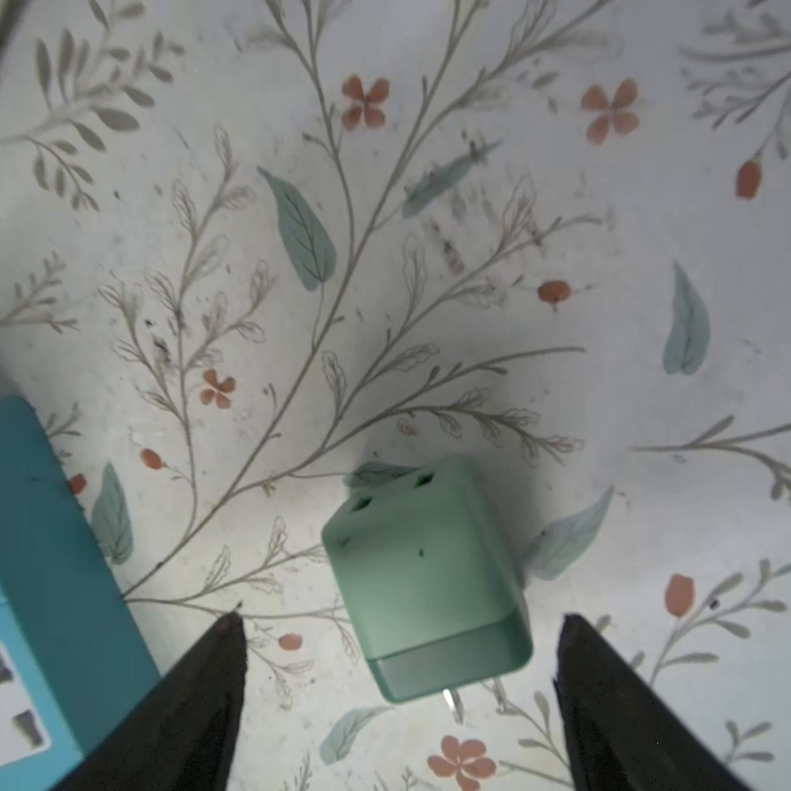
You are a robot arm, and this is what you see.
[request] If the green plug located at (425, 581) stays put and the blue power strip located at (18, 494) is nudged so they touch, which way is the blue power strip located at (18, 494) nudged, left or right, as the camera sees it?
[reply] right
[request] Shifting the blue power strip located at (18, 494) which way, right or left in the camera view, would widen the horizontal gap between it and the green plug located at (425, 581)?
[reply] left
